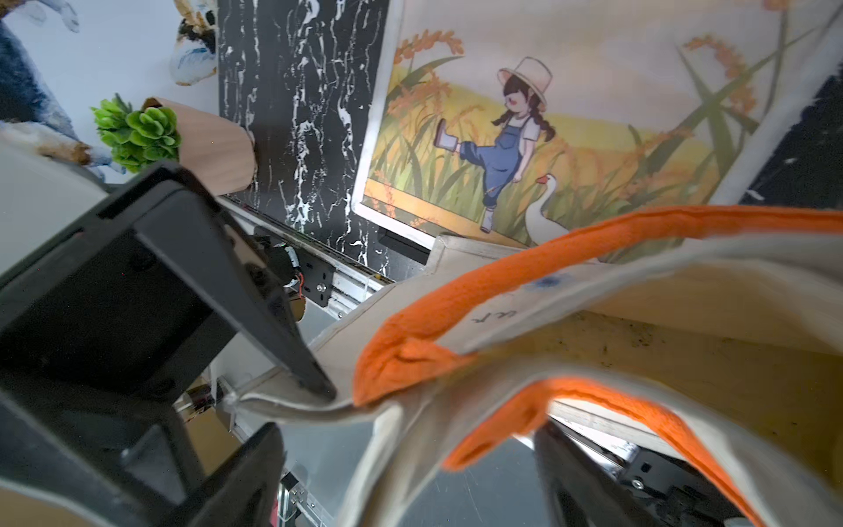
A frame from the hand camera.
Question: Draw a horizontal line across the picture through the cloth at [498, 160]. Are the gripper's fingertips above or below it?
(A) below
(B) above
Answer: (A)

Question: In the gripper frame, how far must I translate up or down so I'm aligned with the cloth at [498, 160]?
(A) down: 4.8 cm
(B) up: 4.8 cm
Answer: (B)

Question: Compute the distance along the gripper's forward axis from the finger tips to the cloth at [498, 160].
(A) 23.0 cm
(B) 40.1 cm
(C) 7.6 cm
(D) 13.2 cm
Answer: (A)

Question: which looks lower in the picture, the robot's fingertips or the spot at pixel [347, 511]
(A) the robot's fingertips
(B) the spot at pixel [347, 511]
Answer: (B)

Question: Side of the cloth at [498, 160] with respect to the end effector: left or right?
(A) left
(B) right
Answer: (B)

